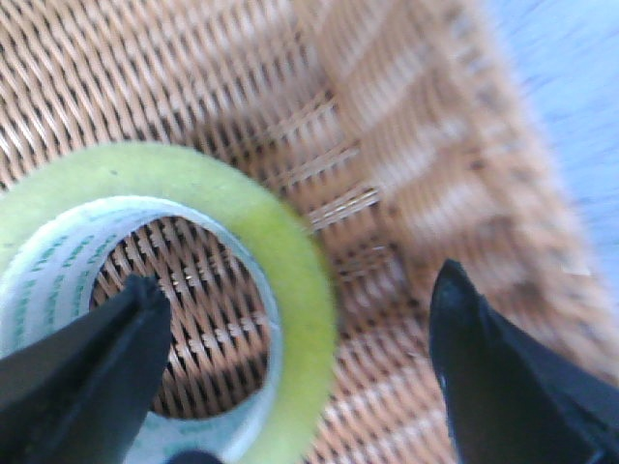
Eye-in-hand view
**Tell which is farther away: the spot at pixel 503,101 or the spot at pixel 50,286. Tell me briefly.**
the spot at pixel 50,286

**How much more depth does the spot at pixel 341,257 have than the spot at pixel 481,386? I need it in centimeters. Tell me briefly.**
by 9.6 centimetres

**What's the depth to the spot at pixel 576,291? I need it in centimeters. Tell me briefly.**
12.4 centimetres, roughly.

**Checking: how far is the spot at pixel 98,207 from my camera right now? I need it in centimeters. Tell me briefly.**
I'd say 13.9 centimetres.

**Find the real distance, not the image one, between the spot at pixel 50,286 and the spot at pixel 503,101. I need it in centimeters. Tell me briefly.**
Close to 14.7 centimetres.

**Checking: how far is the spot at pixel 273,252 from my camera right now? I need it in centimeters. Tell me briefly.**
Around 13.3 centimetres.

